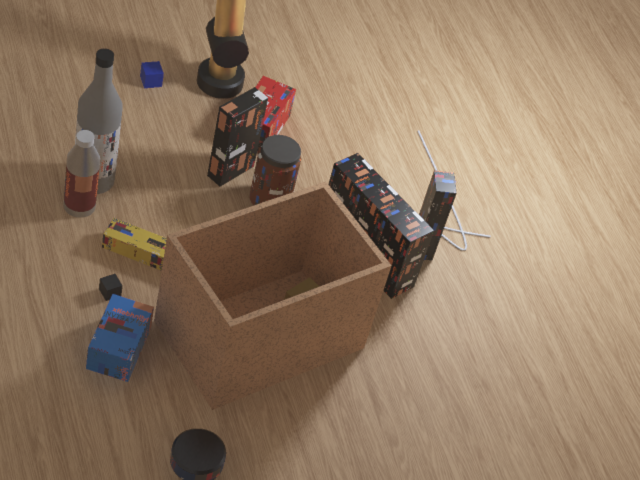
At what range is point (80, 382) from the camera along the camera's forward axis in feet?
7.74

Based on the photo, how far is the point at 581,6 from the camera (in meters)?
3.26

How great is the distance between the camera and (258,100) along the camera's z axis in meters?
2.61

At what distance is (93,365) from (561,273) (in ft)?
2.93

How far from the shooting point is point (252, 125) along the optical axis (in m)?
2.64

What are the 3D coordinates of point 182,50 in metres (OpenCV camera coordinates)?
(-0.274, -0.378, 2.929)

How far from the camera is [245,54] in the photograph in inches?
109.74

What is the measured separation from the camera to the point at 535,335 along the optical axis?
259.9 cm

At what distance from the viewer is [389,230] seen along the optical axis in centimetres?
251.8

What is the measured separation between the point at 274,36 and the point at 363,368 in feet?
2.76

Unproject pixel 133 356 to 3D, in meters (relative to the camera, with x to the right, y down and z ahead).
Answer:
(-0.298, 0.186, 2.347)

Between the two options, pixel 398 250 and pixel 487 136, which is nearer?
pixel 398 250

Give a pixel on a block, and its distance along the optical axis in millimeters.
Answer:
(110, 286), 2464 millimeters

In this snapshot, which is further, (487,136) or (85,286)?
(487,136)

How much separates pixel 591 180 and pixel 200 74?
79.4cm

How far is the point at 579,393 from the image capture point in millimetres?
2530

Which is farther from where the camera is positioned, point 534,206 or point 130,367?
point 534,206

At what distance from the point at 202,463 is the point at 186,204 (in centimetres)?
57.3
